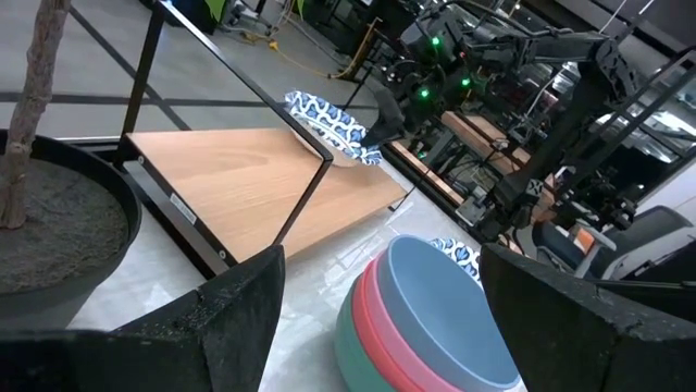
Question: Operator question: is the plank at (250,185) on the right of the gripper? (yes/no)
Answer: No

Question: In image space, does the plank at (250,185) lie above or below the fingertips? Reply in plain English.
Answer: The plank at (250,185) appears above the fingertips in the photo.

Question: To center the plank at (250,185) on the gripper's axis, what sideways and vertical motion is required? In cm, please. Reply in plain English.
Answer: The gripper should go 11.8 cm left and 5.9 cm down.

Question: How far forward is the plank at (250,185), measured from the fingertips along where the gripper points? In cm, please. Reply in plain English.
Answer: Around 25.9 cm to go.

